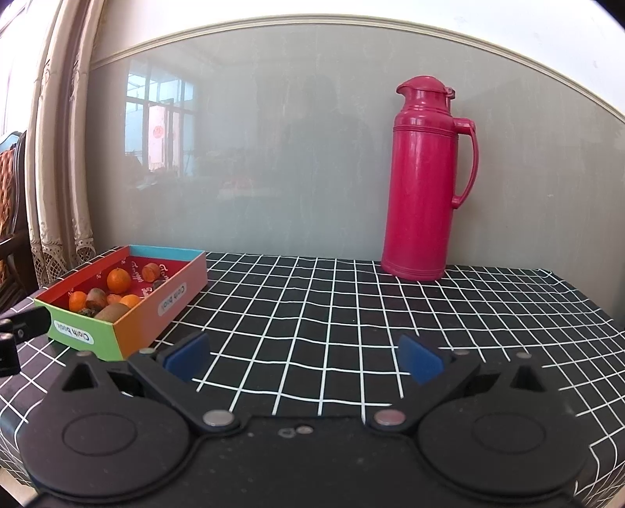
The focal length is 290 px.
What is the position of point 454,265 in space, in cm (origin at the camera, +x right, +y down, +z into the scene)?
(33.2, -0.1, 59.0)

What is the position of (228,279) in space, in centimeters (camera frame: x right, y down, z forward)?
(-13.3, 2.3, 49.3)

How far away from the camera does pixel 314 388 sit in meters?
0.259

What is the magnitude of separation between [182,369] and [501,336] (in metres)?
0.397

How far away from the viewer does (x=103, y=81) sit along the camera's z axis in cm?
53.7

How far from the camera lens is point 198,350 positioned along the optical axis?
114 millimetres

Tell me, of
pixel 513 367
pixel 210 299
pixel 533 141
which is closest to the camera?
pixel 513 367

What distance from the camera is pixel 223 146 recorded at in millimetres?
584

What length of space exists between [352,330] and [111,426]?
0.333 m

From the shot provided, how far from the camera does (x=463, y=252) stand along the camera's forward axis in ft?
1.975

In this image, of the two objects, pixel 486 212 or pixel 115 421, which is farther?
pixel 486 212

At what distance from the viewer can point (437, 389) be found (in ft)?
0.212

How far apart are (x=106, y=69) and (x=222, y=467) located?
3.056 ft

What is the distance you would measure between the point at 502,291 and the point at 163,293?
0.565 m

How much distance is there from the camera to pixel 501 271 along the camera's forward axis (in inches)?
22.10

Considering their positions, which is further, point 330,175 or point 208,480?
point 330,175

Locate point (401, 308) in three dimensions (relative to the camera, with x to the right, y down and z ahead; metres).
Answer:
(0.142, 0.063, 0.413)

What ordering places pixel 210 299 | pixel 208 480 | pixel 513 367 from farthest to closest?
pixel 210 299 > pixel 513 367 > pixel 208 480

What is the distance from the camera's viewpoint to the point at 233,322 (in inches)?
14.39

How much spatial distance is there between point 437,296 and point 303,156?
0.380 metres

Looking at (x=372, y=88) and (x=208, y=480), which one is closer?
(x=208, y=480)

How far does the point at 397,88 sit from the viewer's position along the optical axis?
0.458m

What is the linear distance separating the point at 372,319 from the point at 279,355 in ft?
0.472
